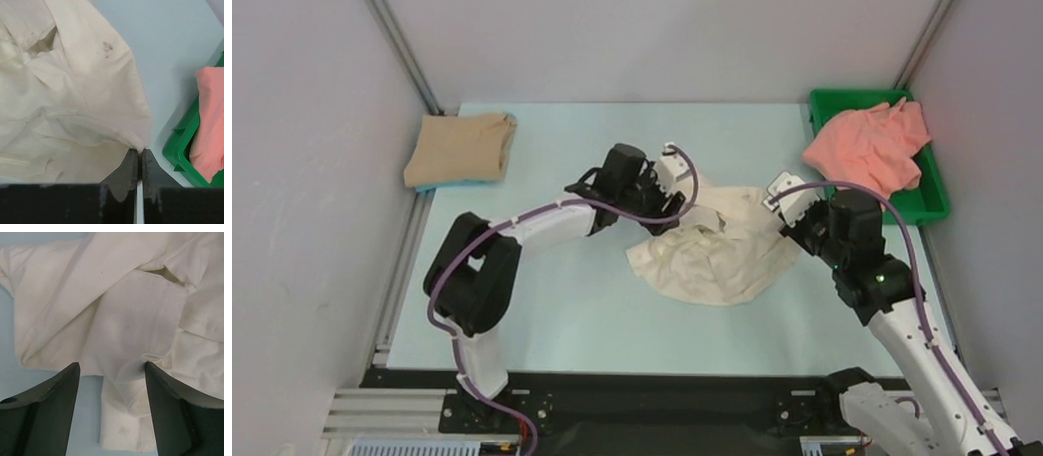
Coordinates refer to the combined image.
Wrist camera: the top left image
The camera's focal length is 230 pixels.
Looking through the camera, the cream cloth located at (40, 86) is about 30.8 centimetres away.
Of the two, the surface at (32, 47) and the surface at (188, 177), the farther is the surface at (188, 177).
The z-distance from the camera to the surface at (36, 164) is 27.7 centimetres.
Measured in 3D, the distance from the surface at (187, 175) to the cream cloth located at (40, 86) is 28.9 centimetres.
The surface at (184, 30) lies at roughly 45.8 centimetres from the camera.
